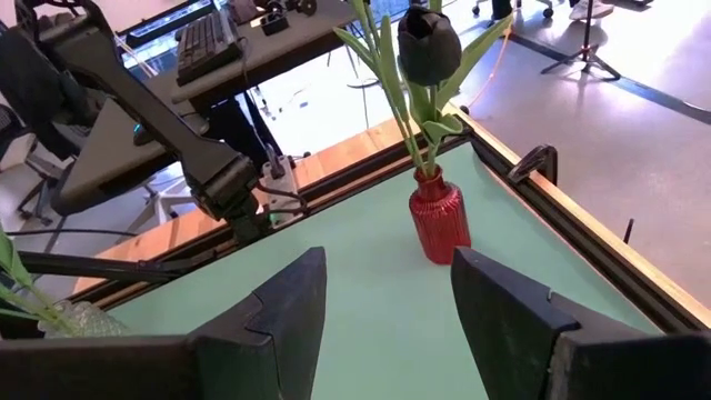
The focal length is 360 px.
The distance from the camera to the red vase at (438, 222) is 387 millimeters.
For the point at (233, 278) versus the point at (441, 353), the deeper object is the point at (233, 278).
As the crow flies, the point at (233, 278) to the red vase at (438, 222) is 311 millimeters.
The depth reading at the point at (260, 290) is 73 millimeters.
